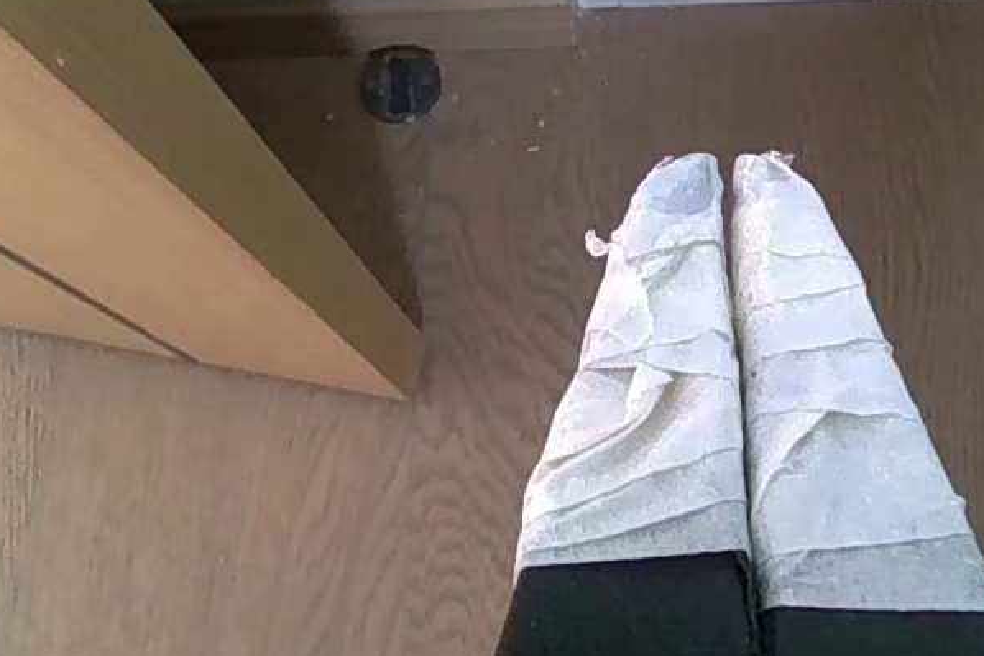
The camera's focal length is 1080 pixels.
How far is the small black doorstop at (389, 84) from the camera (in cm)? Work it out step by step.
Physical size ≈ 6.4 cm
Opposite edges: (358, 84), (442, 84)
Apparent size = 442 − 358 = 84 px
Distance from the camera = focal length × physical size / apparent size = 1080 × 6.4 / 84 = 82.3 cm
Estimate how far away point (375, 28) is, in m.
0.812
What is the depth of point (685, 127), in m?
0.810
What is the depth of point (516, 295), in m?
0.770
